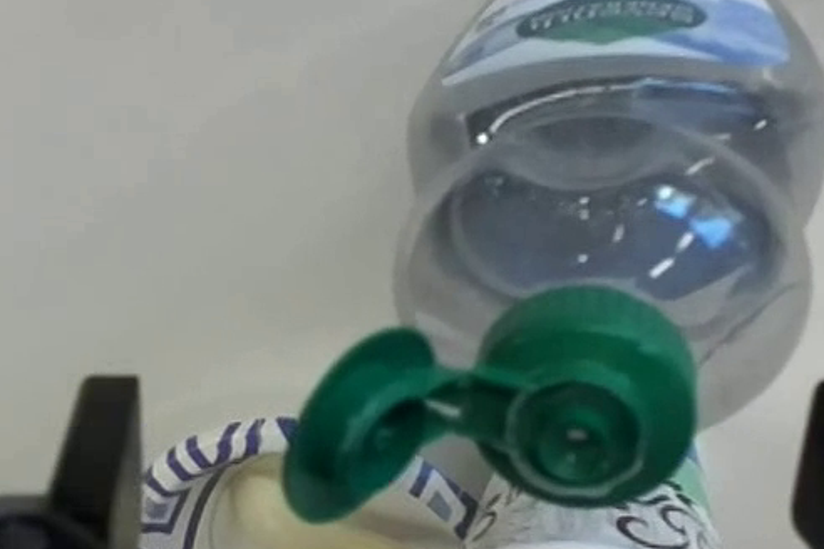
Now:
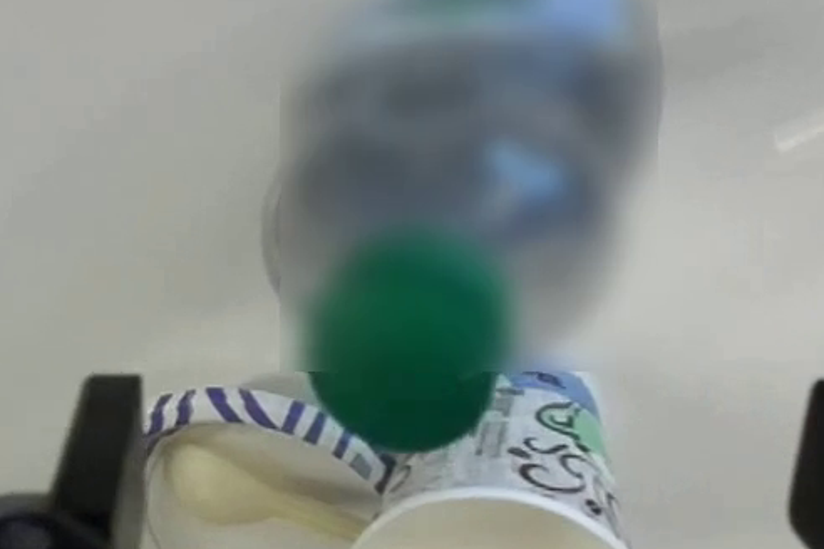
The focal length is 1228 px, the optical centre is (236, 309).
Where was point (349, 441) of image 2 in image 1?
[428, 478]
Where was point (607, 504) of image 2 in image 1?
out of view
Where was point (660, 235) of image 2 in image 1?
hidden
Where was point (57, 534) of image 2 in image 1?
on the gripper
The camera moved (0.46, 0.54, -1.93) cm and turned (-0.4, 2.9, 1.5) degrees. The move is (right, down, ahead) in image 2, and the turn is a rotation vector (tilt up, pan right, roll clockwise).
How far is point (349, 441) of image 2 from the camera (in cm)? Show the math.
Same point in image 1: (428, 478)
Lens distortion: small
With the camera's turn undone = (428, 478) rotated by (0.4, -2.9, -1.5) degrees = (369, 464)
Shift in y = 464 - 441 = 23 px
Pixels from centre = 464 - 309 = 155 px
Depth = (focal length × move down - pixels from centre × move ahead) / shift = (1228 × 0.54 - 155 × (-1.93)) / 23 = (663.12 - (-299.15)) / 23 = 962.27 / 23 = 41.8 cm
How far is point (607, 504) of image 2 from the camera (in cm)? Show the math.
Same point in image 1: out of view, so can't triangulate
Estimated depth ≈ 33.3 cm
